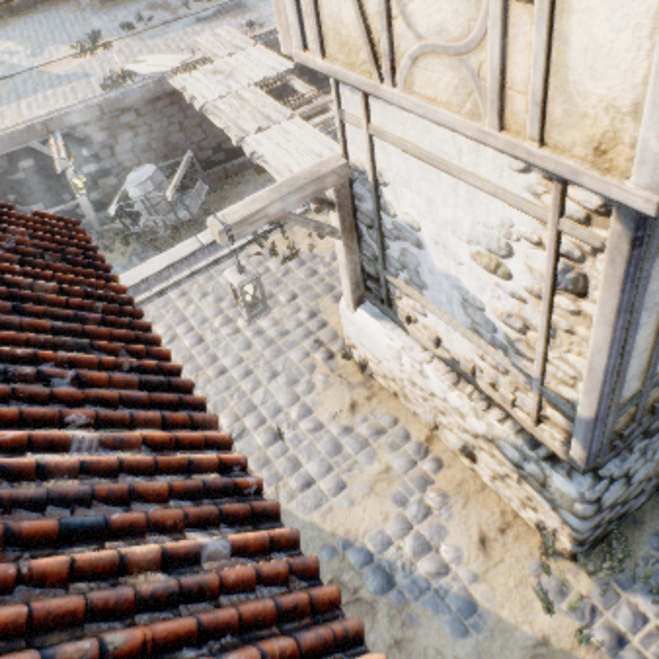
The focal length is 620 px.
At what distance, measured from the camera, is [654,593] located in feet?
20.2

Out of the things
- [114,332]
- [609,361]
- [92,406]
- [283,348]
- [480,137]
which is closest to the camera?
[92,406]

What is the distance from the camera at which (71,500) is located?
2.92 m

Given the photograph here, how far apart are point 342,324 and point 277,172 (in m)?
3.93

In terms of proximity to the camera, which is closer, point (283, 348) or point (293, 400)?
point (293, 400)

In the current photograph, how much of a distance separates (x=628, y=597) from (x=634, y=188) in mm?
4175

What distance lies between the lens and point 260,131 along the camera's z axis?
1222 centimetres

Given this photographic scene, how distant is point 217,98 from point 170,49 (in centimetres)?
465

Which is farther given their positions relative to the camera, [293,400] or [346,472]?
[293,400]

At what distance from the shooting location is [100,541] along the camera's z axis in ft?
9.39

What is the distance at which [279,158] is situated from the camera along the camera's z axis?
36.9 ft

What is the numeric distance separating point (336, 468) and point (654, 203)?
4.73 m

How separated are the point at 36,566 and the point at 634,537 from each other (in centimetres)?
567

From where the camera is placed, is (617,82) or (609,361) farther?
(609,361)

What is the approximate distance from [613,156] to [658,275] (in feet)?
4.27

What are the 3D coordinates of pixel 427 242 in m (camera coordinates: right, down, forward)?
(0.88, -0.83, 5.83)

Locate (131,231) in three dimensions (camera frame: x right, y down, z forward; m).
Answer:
(-5.10, -2.55, 15.33)

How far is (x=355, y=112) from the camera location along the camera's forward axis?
5563mm

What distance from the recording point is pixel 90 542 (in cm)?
282

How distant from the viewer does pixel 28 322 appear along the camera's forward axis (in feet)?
12.9

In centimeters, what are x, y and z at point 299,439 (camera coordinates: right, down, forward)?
(-40, 122, 757)

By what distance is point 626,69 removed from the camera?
3.09 m

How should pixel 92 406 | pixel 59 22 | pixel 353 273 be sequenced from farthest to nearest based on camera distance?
pixel 59 22, pixel 353 273, pixel 92 406
